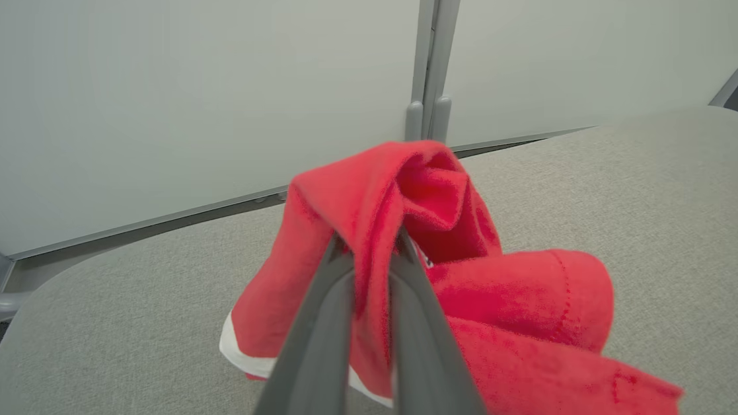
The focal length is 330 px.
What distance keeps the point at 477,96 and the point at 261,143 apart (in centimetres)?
51.7

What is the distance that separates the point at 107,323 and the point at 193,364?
103 mm

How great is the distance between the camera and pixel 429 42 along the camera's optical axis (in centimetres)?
63.7

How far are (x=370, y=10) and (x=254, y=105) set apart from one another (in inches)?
10.93

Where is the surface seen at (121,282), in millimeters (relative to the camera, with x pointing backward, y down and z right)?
(-310, 75, -248)

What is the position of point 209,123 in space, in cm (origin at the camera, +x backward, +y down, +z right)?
(-60.7, -16.3, -31.1)

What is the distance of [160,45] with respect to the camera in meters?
0.480

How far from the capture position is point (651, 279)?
30.4 cm

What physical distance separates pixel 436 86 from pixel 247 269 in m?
0.589

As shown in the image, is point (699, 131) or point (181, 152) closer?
point (699, 131)

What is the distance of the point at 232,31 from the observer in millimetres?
502

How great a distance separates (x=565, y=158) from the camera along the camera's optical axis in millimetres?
431

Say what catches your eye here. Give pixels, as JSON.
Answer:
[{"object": "red garment", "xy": [518, 294]}]

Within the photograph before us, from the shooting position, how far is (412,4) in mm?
566

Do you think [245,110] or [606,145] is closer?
[606,145]

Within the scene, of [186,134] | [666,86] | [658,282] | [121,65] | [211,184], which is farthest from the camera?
[666,86]

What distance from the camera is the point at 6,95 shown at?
45.1 cm

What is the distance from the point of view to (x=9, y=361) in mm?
266
